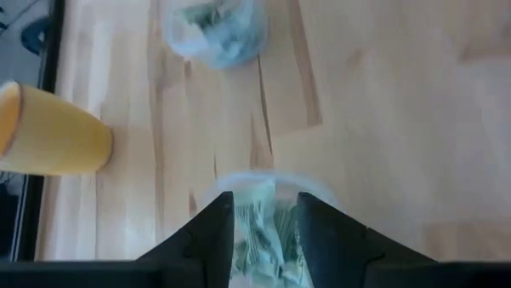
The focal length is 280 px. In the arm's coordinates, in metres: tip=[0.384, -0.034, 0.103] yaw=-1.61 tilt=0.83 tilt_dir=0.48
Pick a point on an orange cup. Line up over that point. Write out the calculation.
Orange cup: at (43, 137)
Where the gripper would land: (325, 225)
Error right in the image ≈ -0.233 m
Error up in the image ≈ 0.085 m
Image right, in the arm's axes = (cos(yaw), sin(yaw)) = (cos(-1.61), sin(-1.61)) = (-0.039, -0.999)
Image up, in the arm's axes = (-sin(yaw), cos(yaw)) = (0.999, -0.039)
Move = error right · image right + error up · image up = -0.233 · (-0.039, -0.999) + 0.085 · (0.999, -0.039) = (0.094, 0.229) m
New position = tip + move = (0.384, -0.034) + (0.094, 0.229) = (0.478, 0.195) m
Length of the move = √(0.094² + 0.229²) = 0.248 m
Lined up already (within 0.02 m)? 0.248 ≥ 0.02, so no
